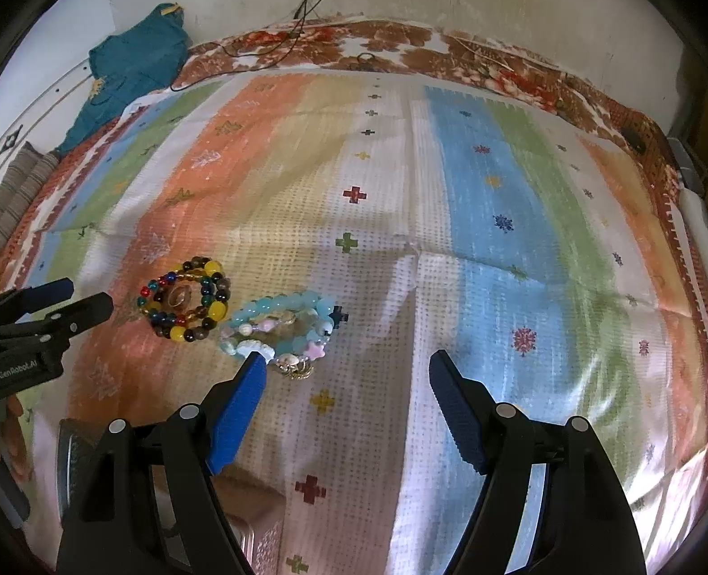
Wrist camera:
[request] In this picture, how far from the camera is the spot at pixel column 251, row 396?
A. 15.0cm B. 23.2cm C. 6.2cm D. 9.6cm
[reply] D.
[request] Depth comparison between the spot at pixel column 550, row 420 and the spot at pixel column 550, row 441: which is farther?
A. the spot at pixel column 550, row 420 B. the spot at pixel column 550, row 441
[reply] A.
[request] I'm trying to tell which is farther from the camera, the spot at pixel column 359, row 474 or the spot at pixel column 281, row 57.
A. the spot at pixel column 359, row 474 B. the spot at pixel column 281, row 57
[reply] B.
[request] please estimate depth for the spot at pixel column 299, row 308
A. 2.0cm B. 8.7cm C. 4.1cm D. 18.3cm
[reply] D.
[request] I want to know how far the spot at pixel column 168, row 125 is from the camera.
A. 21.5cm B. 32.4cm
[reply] B.
